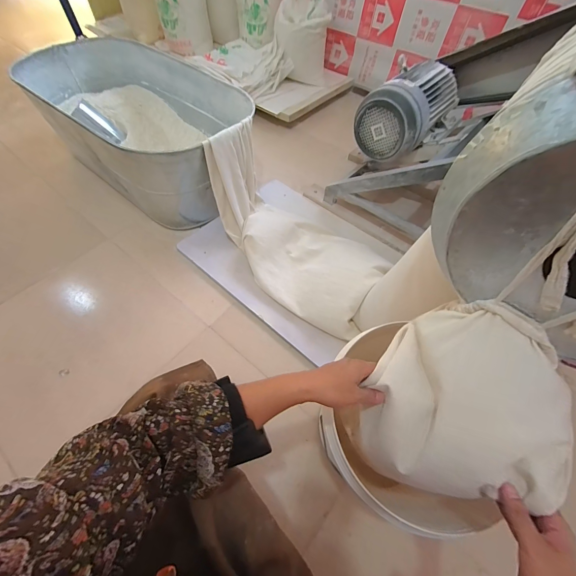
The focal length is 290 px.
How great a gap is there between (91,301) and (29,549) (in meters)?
1.00

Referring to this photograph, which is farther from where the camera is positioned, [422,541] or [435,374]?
[422,541]

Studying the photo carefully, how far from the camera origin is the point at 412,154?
3.770ft

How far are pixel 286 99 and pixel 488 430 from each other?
75.09 inches

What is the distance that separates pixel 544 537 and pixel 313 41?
2.22m

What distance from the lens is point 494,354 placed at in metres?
0.38

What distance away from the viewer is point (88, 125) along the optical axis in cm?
129.2

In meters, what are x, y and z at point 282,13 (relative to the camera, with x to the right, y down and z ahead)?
(-0.035, -1.583, 1.652)

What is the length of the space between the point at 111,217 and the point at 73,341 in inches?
22.42

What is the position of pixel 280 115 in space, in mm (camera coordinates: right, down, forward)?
(-46, -985, 1641)

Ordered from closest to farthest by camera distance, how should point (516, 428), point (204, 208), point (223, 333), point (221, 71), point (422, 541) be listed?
1. point (516, 428)
2. point (422, 541)
3. point (223, 333)
4. point (204, 208)
5. point (221, 71)

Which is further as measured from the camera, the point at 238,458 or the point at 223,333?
the point at 223,333

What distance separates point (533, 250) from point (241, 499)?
483mm

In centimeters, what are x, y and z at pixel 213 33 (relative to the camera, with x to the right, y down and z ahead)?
(-52.9, -178.3, 199.4)

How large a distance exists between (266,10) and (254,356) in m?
2.12

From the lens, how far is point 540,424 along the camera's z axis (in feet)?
1.14

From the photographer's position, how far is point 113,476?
0.813ft

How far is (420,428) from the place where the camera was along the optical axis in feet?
1.28

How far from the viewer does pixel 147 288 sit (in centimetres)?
103.9

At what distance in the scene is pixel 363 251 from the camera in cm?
104.0

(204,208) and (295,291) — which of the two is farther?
(204,208)

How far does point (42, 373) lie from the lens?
869mm

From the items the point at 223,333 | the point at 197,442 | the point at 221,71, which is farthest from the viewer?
the point at 221,71
